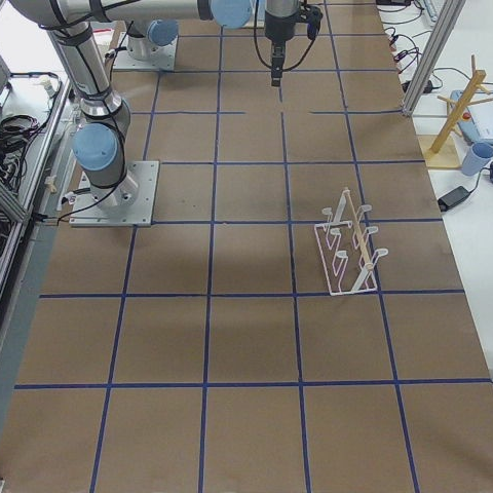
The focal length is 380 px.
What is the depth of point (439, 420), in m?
0.898
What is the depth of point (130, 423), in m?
0.906
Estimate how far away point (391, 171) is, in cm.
127.3
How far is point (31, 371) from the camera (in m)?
0.962
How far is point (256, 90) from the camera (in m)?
1.476
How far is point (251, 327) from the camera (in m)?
1.016
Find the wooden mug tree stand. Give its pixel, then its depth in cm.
(437, 151), 139.5 cm
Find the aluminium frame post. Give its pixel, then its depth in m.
(448, 20), 1.103 m
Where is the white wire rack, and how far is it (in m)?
(349, 261), 1.110 m
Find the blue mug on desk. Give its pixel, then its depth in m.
(479, 155), 1.297 m
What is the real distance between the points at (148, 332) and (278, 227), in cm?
48.5
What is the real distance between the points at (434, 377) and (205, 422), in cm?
57.8
